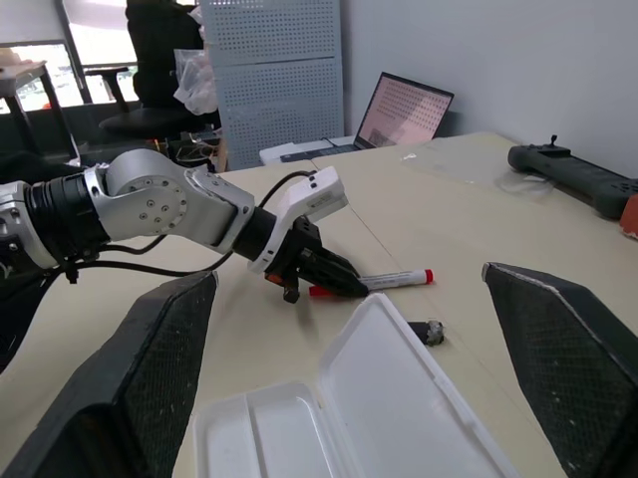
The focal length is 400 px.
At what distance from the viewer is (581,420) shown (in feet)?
0.219

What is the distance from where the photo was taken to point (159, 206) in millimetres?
297

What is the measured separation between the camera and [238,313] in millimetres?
390

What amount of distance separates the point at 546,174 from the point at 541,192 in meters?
0.035

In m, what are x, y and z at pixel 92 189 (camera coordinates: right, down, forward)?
(-0.159, -0.035, 0.281)

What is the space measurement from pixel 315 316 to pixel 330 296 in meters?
0.033

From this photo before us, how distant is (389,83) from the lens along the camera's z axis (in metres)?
1.089

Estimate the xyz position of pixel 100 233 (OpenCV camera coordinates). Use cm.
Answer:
(-16.0, -0.4, 29.4)

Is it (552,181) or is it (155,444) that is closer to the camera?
(155,444)

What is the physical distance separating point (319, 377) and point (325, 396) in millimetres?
29

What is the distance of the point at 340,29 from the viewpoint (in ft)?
4.267

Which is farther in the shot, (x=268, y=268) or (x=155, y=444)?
(x=268, y=268)

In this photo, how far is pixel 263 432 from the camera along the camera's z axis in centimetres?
28.1

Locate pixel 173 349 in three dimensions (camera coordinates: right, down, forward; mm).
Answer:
(-27, 21, 74)

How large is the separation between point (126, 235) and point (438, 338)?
271mm

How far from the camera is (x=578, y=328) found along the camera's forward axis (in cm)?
6.7

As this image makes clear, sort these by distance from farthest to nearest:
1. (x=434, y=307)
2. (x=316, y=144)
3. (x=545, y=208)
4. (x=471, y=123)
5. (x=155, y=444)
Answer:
(x=316, y=144)
(x=471, y=123)
(x=545, y=208)
(x=434, y=307)
(x=155, y=444)

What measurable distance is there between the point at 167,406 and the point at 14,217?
272 mm

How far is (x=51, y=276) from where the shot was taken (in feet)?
1.006

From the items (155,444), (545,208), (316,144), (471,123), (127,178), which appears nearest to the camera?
(155,444)

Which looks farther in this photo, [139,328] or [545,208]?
[545,208]

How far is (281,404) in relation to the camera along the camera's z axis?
0.299 m

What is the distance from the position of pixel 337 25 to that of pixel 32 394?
132.3cm
